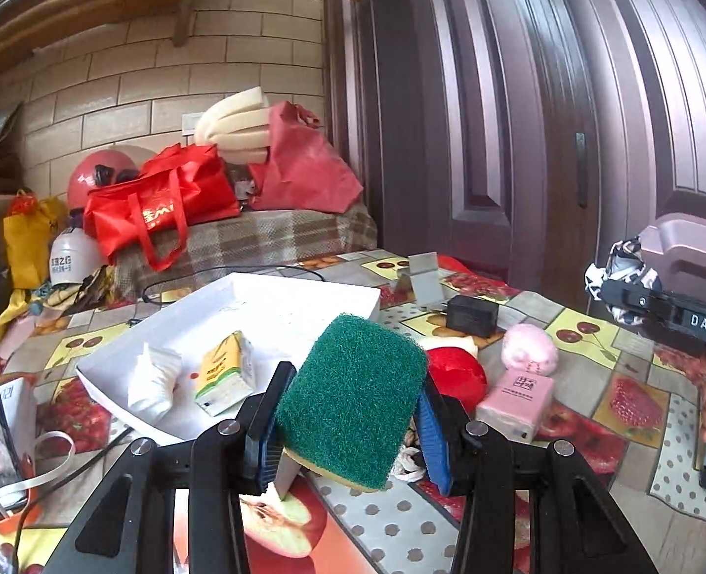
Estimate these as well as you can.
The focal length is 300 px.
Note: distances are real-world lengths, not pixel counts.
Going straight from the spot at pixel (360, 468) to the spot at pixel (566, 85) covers 67.3cm.
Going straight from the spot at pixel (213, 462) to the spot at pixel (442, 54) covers 108.7cm.
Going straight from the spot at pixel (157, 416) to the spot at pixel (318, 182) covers 68.0cm.
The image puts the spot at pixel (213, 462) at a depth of 5.8cm.
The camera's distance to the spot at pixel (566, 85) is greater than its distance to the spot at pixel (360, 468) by 29.9cm.
